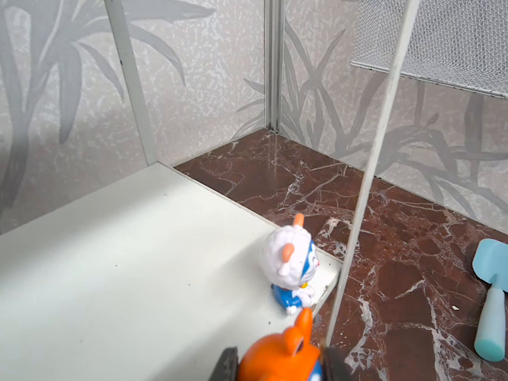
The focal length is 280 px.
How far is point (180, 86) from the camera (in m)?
0.57
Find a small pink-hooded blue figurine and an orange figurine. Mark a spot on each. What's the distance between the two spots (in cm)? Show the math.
Small pink-hooded blue figurine: at (288, 260), depth: about 12.8 cm
Orange figurine: at (280, 373), depth: about 7.6 cm
Gap in the image plane: about 1.9 cm
Depth gap = 12.8 - 7.6 = 5.2 cm
Distance = sqrt(gap in the image plane^2 + depth gap^2) = sqrt(1.9^2 + 5.2^2) = 5.5 cm
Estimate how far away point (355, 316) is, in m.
0.34
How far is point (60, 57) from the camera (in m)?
0.41
